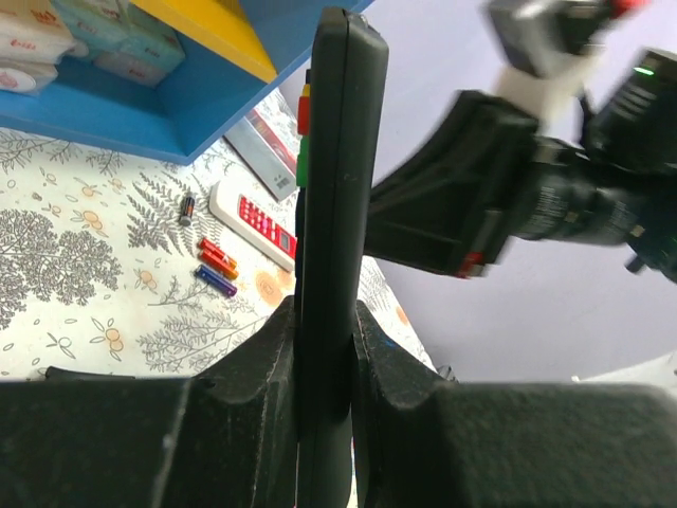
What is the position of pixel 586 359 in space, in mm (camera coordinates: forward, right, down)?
(705, 440, 174)

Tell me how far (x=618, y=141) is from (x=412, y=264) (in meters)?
0.140

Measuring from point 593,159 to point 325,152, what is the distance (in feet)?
0.814

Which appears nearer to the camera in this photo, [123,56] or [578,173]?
[578,173]

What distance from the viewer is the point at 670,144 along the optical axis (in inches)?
8.84

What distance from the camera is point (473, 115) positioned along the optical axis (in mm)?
234

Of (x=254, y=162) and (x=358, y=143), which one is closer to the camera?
(x=358, y=143)

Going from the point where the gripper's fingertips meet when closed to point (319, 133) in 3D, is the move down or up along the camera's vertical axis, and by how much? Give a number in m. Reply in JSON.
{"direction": "up", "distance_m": 0.040}

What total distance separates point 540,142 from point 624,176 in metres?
0.087

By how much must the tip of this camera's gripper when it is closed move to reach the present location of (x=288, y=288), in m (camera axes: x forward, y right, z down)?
(0.337, -0.048, 0.018)

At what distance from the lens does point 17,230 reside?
259 mm

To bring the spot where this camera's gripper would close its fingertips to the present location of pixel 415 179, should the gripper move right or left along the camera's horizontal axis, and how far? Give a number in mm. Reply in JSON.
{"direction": "right", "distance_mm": 50}

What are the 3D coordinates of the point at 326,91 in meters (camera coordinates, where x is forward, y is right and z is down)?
(0.070, -0.001, -0.028)

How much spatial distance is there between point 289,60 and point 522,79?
0.223 m

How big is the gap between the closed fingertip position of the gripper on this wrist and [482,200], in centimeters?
12.7

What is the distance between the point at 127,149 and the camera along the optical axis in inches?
14.70

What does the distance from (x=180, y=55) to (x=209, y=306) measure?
0.257m

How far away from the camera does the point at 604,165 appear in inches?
9.95

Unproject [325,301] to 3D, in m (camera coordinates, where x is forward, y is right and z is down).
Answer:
(0.093, -0.001, 0.010)

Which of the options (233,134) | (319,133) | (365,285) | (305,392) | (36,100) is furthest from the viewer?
(365,285)

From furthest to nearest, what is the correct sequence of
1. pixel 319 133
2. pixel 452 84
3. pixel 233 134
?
pixel 452 84
pixel 233 134
pixel 319 133

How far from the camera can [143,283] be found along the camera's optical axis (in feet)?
1.046

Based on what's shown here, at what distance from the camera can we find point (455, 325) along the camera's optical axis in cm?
79.0

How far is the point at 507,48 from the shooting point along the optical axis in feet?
0.726

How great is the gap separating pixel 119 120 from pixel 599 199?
384 mm

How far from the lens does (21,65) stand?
0.914 ft

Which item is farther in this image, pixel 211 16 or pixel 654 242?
pixel 211 16
